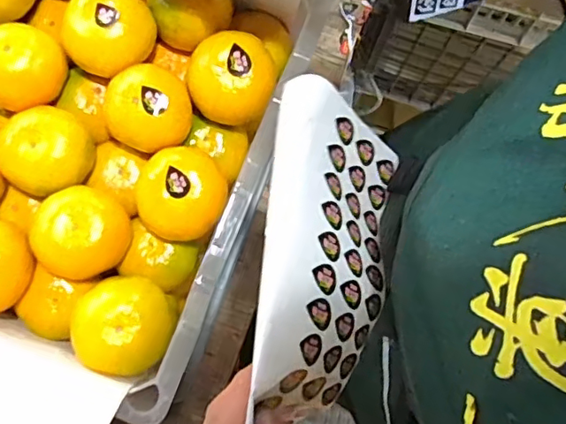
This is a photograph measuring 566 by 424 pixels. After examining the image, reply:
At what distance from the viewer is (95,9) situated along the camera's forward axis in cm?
39.6

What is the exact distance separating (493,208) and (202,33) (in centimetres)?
26.7

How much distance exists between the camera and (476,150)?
0.951 feet

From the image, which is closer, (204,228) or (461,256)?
(461,256)

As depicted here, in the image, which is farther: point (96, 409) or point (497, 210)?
point (96, 409)

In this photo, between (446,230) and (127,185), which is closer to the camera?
(446,230)

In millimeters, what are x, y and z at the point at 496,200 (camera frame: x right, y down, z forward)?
(98, -5, 256)

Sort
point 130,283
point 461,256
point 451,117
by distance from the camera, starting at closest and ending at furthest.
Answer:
point 461,256 < point 130,283 < point 451,117

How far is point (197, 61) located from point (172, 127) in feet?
0.178

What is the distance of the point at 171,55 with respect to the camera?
1.458ft

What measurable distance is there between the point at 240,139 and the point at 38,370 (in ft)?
0.729

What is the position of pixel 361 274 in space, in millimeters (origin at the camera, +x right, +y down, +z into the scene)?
(49, 39, 346)

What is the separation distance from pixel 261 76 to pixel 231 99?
2.8cm

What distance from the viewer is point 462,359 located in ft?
0.761

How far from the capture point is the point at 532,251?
208mm

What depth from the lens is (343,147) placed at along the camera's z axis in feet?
1.153

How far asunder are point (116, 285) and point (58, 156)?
10.1 centimetres

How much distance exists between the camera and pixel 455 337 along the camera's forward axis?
0.239 meters

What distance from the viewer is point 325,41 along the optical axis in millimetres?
687

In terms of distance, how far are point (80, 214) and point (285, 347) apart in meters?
0.188

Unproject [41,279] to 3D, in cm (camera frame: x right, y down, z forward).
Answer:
(-18.5, 5.1, 41.1)

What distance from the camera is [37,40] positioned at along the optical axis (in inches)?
15.50

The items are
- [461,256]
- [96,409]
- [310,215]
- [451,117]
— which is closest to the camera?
[461,256]
